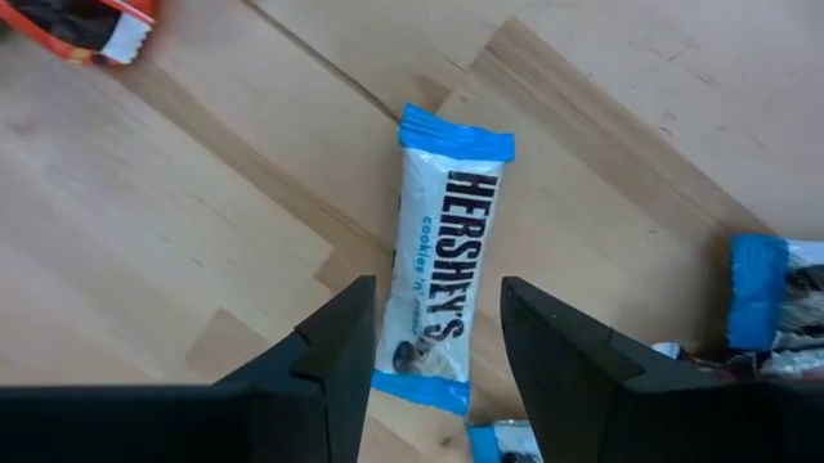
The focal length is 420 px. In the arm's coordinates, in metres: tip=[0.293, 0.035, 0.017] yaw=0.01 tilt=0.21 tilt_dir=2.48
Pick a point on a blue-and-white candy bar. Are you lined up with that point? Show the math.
Blue-and-white candy bar: pixel (448, 243)
Going straight down, the gripper lands at: (454, 283)
Gap right in the picture ≈ -0.002 m
Gap up in the picture ≈ 0.012 m
Picture right, in the arm's axes = (cos(yaw), sin(yaw)) = (cos(0.01), sin(0.01)) = (1.000, 0.010)
Picture up, in the arm's axes = (-sin(yaw), cos(yaw)) = (-0.010, 1.000)
Move = gap right × picture right + gap up × picture up = -0.002 × (1.000, 0.010) + 0.012 × (-0.010, 1.000) = (-0.002, 0.012) m
Goal = tip + move = (0.293, 0.035) + (-0.002, 0.012) = (0.291, 0.047) m
Length of the move = √((-0.002)² + 0.012²) = 0.012 m
Lined up (within 0.02 m)? 0.012 < 0.02, so yes
